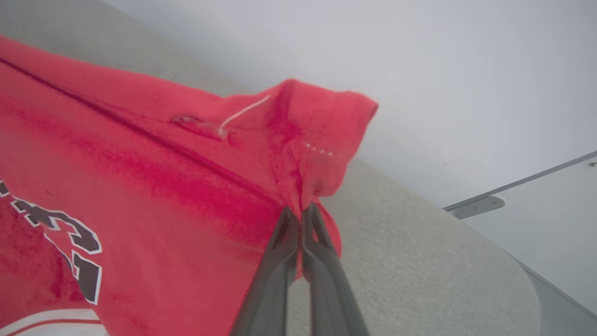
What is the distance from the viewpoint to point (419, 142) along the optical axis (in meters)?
0.48

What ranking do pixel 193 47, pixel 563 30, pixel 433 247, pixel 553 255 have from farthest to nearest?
pixel 553 255 > pixel 193 47 > pixel 433 247 > pixel 563 30

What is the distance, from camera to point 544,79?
1.026 ft

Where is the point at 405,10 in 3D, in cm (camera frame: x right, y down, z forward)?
(13.8, -20.4, 31.5)

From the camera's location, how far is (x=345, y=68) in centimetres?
41.4

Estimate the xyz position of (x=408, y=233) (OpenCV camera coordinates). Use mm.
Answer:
(172, 103, 381)

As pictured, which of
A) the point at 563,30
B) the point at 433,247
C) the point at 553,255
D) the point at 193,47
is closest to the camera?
the point at 563,30

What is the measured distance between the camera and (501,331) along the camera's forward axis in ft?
1.16

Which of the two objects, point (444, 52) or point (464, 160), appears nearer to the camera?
point (444, 52)

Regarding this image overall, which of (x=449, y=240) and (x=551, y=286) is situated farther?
(x=551, y=286)

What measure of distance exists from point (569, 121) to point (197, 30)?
24.84 inches

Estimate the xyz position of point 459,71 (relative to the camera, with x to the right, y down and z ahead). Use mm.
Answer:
(230, -138, 349)

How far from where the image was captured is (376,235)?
36.4 centimetres

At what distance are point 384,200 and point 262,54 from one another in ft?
1.12

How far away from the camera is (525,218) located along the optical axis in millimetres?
589

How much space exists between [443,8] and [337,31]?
13.9 cm

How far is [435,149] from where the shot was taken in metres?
0.48

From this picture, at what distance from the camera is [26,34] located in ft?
1.31

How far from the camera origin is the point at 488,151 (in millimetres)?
433

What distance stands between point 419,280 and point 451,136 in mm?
256

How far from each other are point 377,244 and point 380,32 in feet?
1.00

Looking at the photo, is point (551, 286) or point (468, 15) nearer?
point (468, 15)

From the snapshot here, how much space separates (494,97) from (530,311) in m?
0.36
